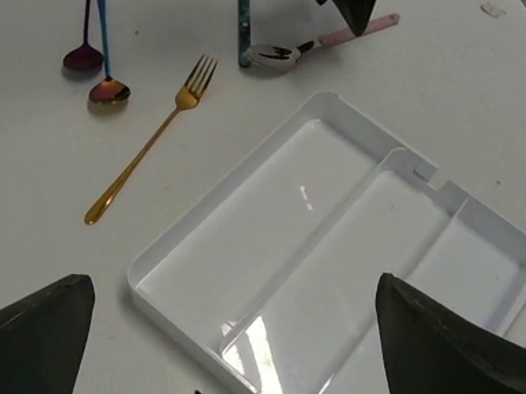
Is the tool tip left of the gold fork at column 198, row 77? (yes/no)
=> no
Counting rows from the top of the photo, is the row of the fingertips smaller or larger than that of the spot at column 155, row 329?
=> smaller
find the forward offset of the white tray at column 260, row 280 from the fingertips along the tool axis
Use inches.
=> 6.9 inches
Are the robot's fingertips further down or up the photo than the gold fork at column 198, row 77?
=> down
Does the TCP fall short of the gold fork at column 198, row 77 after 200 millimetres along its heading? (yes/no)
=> yes
